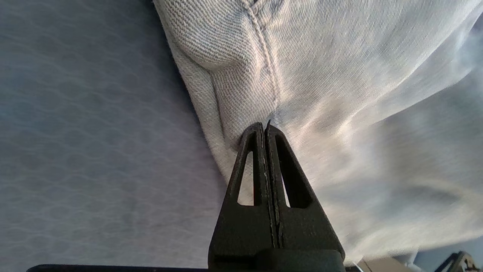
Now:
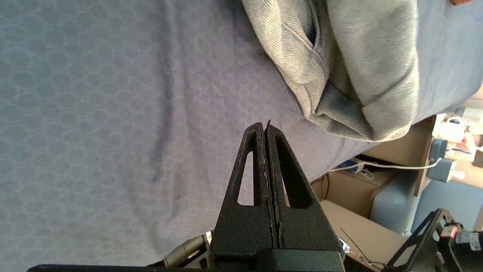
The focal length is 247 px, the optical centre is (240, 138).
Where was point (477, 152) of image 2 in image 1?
out of view
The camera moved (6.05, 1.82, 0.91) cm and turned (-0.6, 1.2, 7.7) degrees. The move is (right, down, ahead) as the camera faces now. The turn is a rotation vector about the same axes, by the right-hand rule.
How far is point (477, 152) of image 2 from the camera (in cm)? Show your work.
Match in image 1: out of view, so can't triangulate
Depth ≈ 112.2 cm
